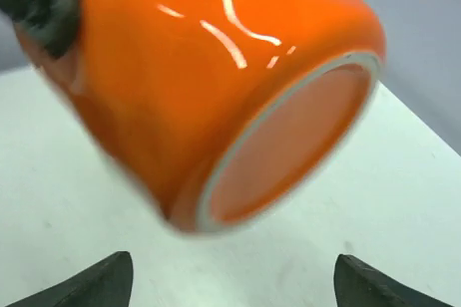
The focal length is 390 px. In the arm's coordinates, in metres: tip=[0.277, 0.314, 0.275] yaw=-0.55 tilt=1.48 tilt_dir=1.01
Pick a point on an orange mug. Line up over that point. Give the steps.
Orange mug: pixel (218, 85)
Going straight down, the gripper lands at: (233, 263)
Offset right in the picture ≈ -0.011 m
Offset up in the picture ≈ -0.002 m
Picture right, in the arm's axes = (cos(yaw), sin(yaw)) = (cos(-0.55), sin(-0.55)) = (0.853, -0.523)
Picture up, in the arm's axes = (-sin(yaw), cos(yaw)) = (0.523, 0.853)
Move = offset right * picture right + offset up * picture up = -0.011 * (0.853, -0.523) + (-0.002) * (0.523, 0.853) = (-0.010, 0.004) m
New position = tip + move = (0.277, 0.314) + (-0.010, 0.004) = (0.267, 0.318) m
Length of the move = sqrt((-0.010)^2 + 0.004^2) = 0.011 m
Lined up already (within 0.02 m)? 0.011 < 0.02, so yes
